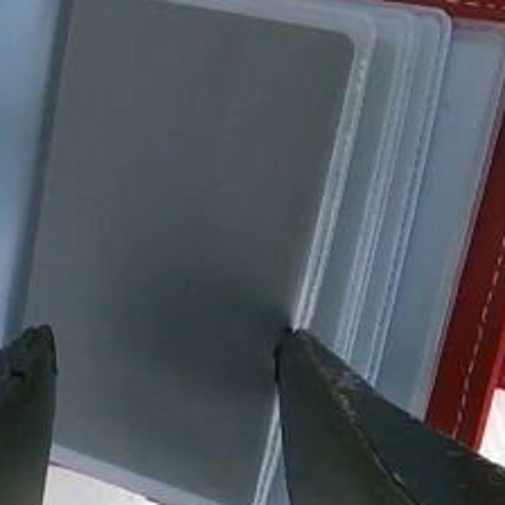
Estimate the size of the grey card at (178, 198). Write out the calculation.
Physical size ~ 8.7 cm
Edges: (127, 486), (212, 9)
Size in pixels = sqrt((212 - 127)**2 + (486 - 9)**2) = 485 px
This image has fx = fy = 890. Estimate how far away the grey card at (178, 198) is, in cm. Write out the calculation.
Distance from the camera = focal length * physical size / size in pixels = 890 * 8.7 / 485 = 16.0 cm
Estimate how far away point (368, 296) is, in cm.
14.6
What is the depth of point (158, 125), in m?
0.156
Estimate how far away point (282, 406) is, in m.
0.140
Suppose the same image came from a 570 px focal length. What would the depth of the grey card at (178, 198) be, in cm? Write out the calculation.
Distance from the camera = focal length * physical size / size in pixels = 570 * 8.7 / 485 = 10.2 cm
